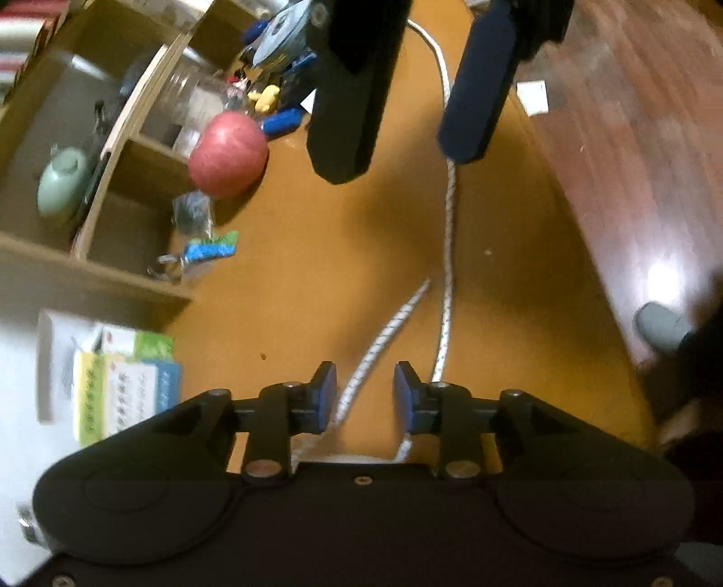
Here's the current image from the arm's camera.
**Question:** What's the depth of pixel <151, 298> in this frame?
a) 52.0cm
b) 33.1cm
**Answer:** b

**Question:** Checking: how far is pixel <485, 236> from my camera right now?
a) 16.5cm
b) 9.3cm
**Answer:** a

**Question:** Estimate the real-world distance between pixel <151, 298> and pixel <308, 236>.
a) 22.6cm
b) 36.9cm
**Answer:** a

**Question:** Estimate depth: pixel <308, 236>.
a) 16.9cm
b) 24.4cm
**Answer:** b

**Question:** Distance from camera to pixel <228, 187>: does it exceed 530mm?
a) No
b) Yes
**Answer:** a

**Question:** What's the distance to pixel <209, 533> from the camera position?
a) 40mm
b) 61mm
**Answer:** a

